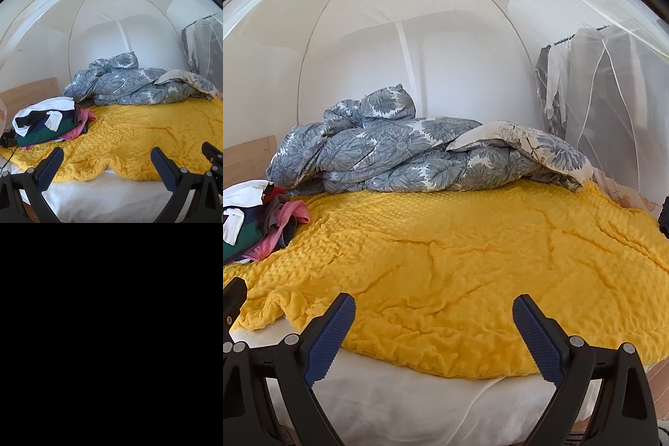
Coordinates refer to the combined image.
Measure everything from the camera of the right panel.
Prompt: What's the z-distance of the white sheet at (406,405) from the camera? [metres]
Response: 0.135 metres

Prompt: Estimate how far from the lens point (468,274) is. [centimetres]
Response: 31.0 centimetres

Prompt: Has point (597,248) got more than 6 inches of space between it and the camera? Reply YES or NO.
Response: YES

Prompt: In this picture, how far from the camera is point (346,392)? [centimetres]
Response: 13.9 centimetres

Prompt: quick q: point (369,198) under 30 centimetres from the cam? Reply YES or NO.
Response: NO

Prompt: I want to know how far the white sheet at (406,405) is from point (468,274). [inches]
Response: 8.2 inches

